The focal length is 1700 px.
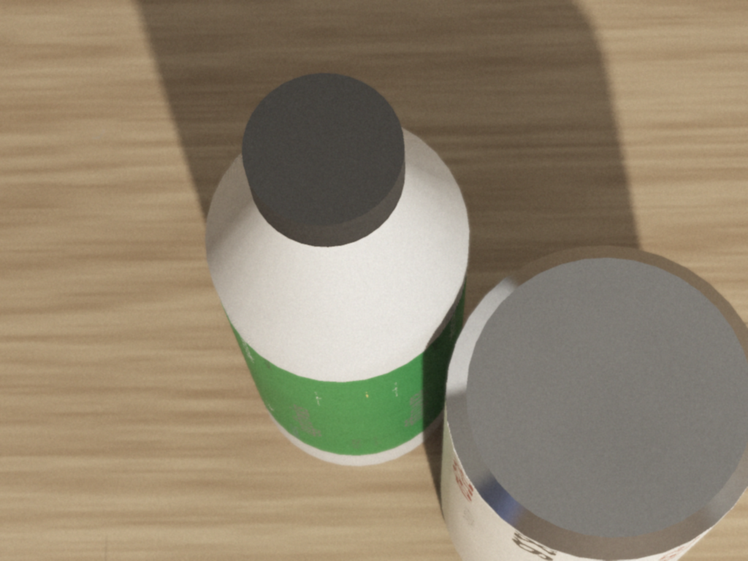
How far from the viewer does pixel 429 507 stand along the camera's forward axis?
0.462 m

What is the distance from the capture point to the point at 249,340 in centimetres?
36.6

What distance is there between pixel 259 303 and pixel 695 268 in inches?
6.85

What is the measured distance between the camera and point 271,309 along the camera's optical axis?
1.136 ft

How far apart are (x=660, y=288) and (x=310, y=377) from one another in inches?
3.05

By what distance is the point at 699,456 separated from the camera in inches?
13.41

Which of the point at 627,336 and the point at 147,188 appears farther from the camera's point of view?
the point at 147,188

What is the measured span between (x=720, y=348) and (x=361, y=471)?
14.5 centimetres

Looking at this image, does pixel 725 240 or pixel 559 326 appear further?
pixel 725 240

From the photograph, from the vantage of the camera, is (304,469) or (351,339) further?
(304,469)

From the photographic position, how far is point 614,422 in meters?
0.343

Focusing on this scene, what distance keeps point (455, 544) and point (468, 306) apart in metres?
0.069

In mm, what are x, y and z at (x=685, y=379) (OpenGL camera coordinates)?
(63, -20, -345)

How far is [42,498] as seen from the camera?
1.527 ft

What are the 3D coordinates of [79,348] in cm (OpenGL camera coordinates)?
(-8.2, -1.9, -47.7)

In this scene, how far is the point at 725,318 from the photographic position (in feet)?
1.144

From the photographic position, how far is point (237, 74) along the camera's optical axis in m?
0.500
